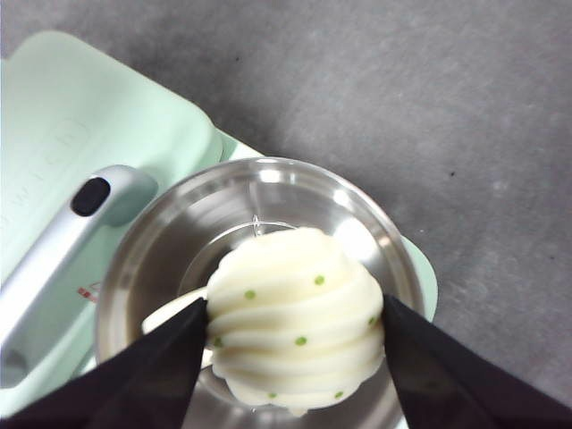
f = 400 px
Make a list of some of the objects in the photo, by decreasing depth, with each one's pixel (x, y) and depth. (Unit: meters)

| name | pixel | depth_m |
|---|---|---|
| mint green base | [71, 111] | 0.274 |
| stainless steel bowl | [173, 248] | 0.221 |
| cream white piece | [295, 324] | 0.100 |

